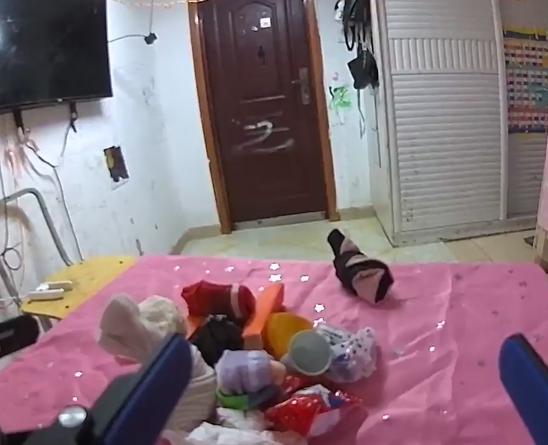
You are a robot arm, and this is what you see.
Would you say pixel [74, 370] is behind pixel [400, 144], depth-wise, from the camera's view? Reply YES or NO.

NO.

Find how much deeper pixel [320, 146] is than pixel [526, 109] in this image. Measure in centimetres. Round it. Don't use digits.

Eighty-one centimetres.

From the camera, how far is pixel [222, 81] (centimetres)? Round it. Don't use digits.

Two hundred fifty-seven centimetres.

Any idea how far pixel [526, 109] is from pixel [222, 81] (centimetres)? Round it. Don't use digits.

Two hundred seven centimetres.

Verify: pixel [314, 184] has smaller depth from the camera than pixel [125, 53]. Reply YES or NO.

NO.

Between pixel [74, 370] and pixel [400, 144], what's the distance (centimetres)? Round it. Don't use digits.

One hundred ninety-seven centimetres.

